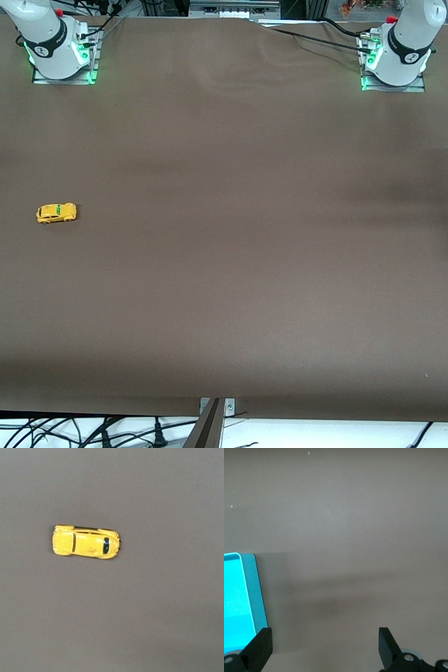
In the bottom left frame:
Determine the physical width of the car seen at [86, 542]. Answer in centimetres. Roughly is fine. Tell me briefly.
roughly 5 cm
How long is the car seen at [86, 542] physically in centimetres? Roughly is fine. Tell me briefly.
Somewhere around 11 cm.
Report the depth value at the car seen at [86, 542]. Answer in centimetres. Roughly is fine. Tell me briefly.
54 cm.
